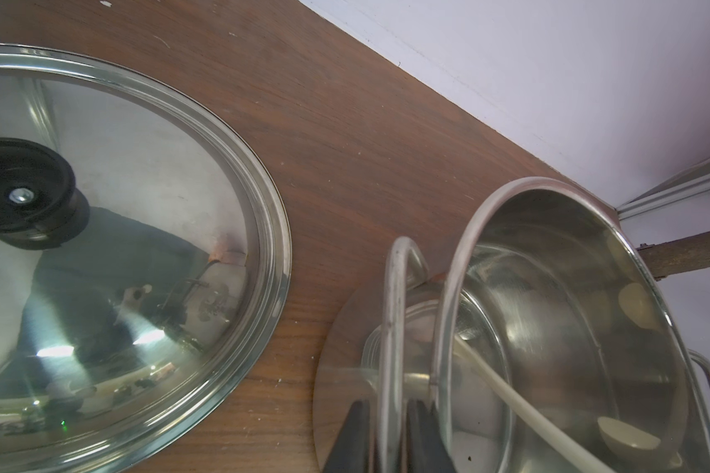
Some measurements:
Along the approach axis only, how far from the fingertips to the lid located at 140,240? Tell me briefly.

Around 100 millimeters to go.

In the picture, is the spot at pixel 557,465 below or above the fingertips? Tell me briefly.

In the picture, the spot at pixel 557,465 is below the fingertips.

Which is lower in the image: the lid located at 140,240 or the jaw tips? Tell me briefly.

The jaw tips are lower in the image.

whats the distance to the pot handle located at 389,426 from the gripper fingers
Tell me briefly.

17 millimeters.

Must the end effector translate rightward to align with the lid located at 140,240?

No

